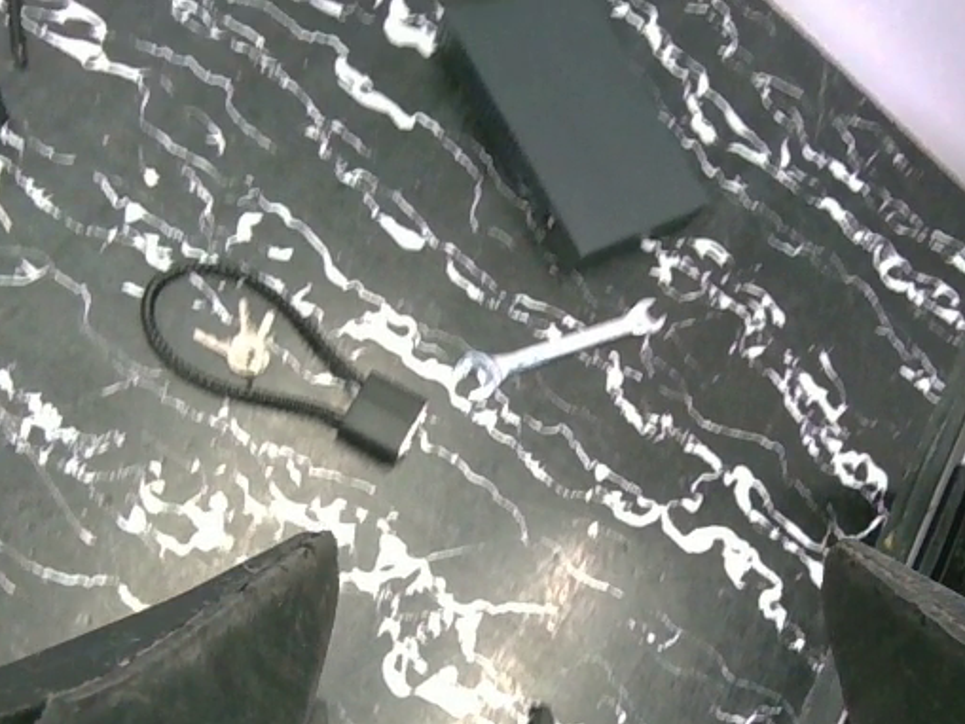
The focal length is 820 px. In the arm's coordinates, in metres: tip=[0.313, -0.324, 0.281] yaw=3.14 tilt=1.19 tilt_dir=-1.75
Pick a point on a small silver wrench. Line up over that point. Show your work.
Small silver wrench: at (636, 325)
Where the gripper would land: (352, 635)
Gap right in the image ~ 0.148 m
Gap up in the image ~ 0.183 m
Image right, in the arm's axes = (cos(yaw), sin(yaw)) = (cos(3.14), sin(3.14)) = (-1.000, 0.002)
Image up, in the arm's axes = (-sin(yaw), cos(yaw)) = (-0.002, -1.000)
Move = gap right * image right + gap up * image up = 0.148 * (-1.000, 0.002) + 0.183 * (-0.002, -1.000) = (-0.148, -0.183) m
New position = tip + move = (0.313, -0.324) + (-0.148, -0.183) = (0.165, -0.507) m
Distance to move = sqrt((-0.148)**2 + (-0.183)**2) = 0.235 m
Already lined up (within 0.02 m)? 0.235 >= 0.02, so no
